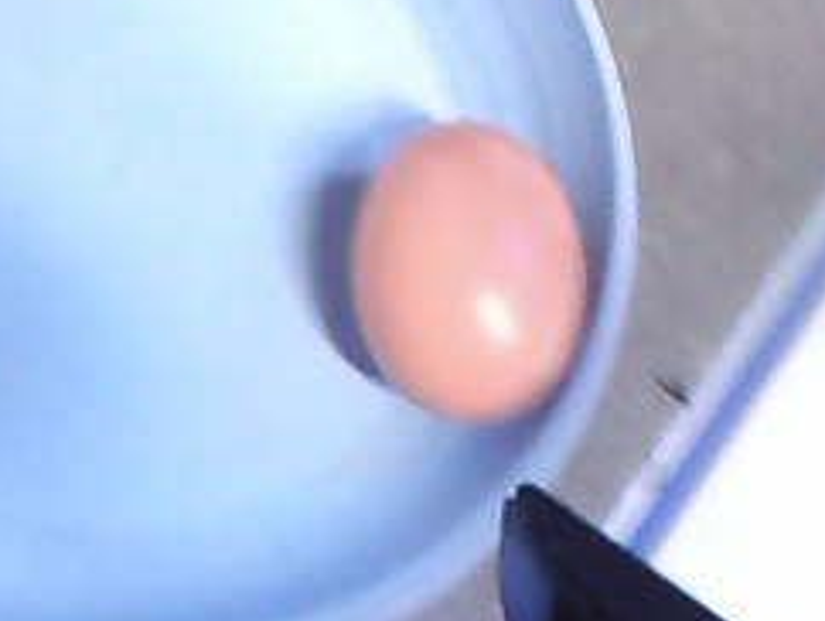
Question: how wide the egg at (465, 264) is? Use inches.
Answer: It's about 2.0 in across.

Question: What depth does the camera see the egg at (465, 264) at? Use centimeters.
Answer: 32.3 cm, roughly.

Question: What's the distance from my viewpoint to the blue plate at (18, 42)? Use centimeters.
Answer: Approximately 37.3 cm.

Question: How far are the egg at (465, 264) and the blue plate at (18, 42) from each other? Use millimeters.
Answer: About 122 mm, straight-line.

